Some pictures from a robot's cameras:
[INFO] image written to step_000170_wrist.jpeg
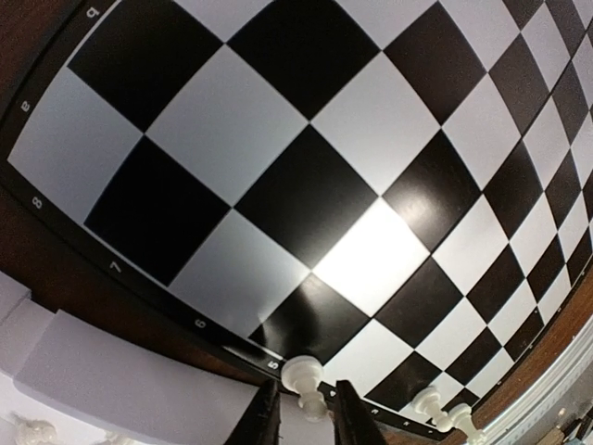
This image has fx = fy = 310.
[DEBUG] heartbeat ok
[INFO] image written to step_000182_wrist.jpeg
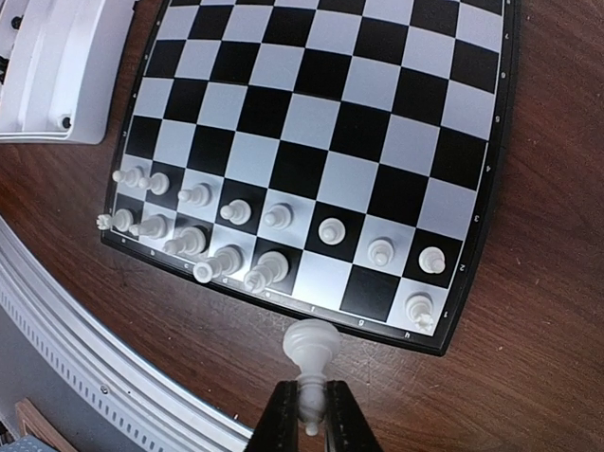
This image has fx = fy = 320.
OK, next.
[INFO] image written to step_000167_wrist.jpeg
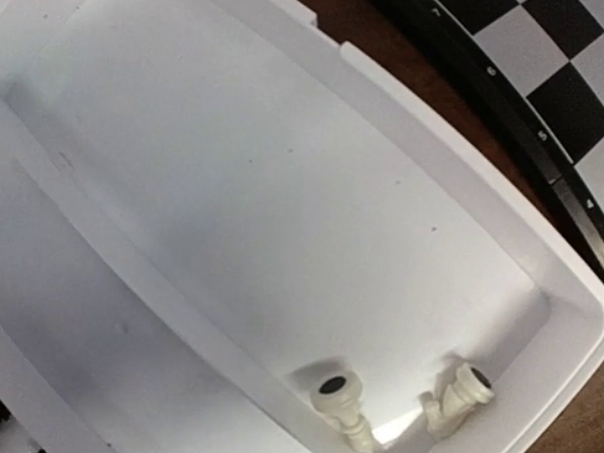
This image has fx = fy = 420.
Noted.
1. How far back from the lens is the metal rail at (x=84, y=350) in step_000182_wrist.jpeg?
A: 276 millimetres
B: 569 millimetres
A
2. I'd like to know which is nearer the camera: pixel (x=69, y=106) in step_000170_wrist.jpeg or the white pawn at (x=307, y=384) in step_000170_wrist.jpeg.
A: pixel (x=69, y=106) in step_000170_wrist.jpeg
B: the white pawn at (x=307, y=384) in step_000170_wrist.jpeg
A
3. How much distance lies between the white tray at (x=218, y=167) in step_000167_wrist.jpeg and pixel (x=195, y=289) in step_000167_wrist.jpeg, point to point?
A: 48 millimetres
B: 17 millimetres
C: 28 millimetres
A
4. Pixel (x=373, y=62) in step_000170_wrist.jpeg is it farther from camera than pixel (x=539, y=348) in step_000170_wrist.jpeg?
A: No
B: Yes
A
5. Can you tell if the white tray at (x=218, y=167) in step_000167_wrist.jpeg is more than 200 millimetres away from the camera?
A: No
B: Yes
A
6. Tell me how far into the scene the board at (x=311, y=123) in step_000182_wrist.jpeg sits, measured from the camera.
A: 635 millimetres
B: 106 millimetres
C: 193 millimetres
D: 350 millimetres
C
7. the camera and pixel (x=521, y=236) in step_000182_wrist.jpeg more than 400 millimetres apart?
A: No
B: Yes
A
